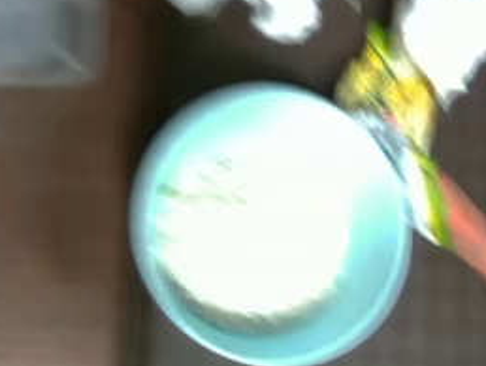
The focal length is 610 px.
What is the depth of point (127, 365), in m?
0.288
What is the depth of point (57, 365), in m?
0.282
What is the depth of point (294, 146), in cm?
29.4
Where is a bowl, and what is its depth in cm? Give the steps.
Pixel: (253, 110)
Opposite edges: (130, 226), (407, 226)
Apparent size = 407 - 130 = 277 px
Physical size ≈ 12.1 cm
Distance from the camera = focal length · physical size / apparent size = 610 · 12.1 / 277 = 26.6 cm
